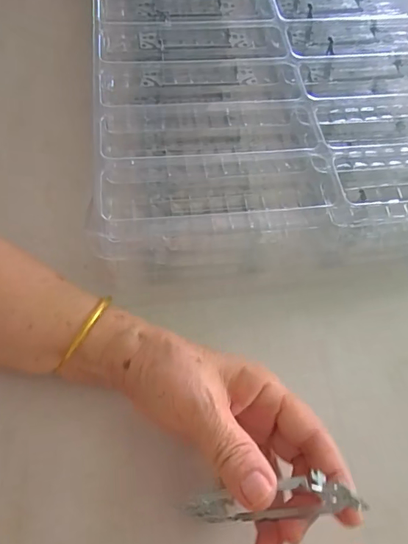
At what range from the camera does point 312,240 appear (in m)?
0.34

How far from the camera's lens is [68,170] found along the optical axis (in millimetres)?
422

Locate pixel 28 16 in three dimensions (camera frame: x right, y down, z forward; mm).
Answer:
(-235, -343, 534)

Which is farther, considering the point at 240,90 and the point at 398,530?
the point at 240,90

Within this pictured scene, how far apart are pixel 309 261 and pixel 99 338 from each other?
0.592ft

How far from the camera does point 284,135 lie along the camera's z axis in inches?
13.81

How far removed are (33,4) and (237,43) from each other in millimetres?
331

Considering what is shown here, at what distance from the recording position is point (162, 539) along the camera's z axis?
30.4cm

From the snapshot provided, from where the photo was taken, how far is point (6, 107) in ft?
1.53

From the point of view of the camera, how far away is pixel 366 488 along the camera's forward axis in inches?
12.68

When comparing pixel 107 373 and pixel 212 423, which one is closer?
pixel 212 423

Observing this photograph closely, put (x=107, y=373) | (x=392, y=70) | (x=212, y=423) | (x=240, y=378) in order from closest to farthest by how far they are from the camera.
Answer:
(x=212, y=423), (x=240, y=378), (x=107, y=373), (x=392, y=70)

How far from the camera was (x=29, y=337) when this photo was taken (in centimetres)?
29.9

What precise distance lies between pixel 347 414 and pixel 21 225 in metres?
0.32

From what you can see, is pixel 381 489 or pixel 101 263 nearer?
pixel 381 489

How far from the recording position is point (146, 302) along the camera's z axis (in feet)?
1.25

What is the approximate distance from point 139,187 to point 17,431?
0.662ft

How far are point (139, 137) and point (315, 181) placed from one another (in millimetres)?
149

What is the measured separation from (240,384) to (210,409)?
0.104 feet

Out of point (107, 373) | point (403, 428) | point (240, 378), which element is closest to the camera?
point (240, 378)

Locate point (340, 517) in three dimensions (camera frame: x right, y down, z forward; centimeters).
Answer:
(7.3, 13.1, 24.2)

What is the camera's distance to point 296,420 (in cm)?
26.3

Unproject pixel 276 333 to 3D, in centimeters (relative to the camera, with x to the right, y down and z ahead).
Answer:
(6.1, 5.0, 36.6)
